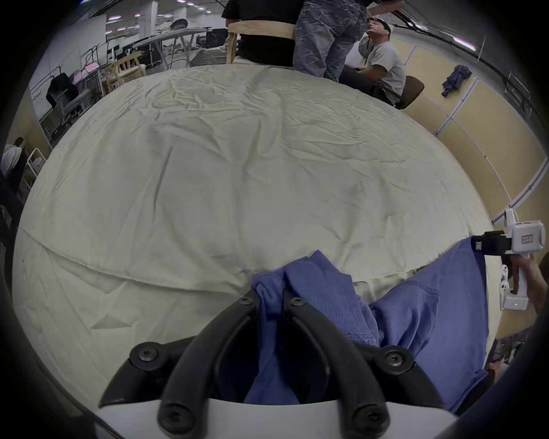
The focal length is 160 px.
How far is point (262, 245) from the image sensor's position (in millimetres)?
120

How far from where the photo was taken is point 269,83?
299 millimetres

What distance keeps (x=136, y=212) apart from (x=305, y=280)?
152mm

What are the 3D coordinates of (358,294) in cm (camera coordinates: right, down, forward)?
(6.9, 6.1, 11.3)

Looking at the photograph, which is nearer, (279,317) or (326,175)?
(279,317)

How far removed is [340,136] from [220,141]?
0.578 ft

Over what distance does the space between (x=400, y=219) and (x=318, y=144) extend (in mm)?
141

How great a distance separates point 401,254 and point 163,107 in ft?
1.347

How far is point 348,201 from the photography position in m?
0.155

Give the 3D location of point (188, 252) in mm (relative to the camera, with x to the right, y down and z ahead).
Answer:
(-63, 24, 107)

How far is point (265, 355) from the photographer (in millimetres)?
78

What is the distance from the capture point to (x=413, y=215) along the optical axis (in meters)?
0.170

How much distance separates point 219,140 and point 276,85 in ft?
0.909

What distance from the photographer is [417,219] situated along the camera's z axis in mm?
169

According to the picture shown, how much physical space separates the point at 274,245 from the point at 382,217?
12.6cm

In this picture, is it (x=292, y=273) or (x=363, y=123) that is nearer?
(x=292, y=273)

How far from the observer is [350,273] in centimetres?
12.0

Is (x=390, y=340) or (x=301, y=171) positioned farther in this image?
(x=301, y=171)

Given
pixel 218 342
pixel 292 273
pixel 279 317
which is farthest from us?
pixel 292 273

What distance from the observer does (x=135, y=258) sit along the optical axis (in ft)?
0.311

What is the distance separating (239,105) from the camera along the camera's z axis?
216mm

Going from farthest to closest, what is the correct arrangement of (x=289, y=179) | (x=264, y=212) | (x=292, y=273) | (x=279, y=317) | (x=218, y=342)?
(x=289, y=179)
(x=264, y=212)
(x=292, y=273)
(x=279, y=317)
(x=218, y=342)

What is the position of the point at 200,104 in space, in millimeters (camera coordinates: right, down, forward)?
(-123, -193, 207)
